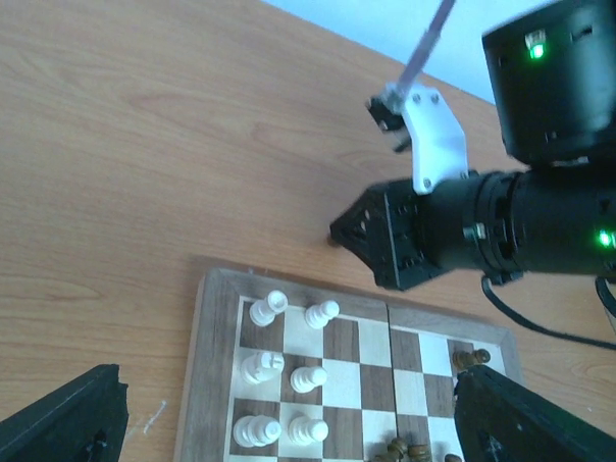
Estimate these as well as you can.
For the fingertips to be even with the board at (383,352), the arm must advance 6.5 inches.
With respect to the gripper tips, the lateral displacement of the board at (383,352) is 2.7 inches to the right.
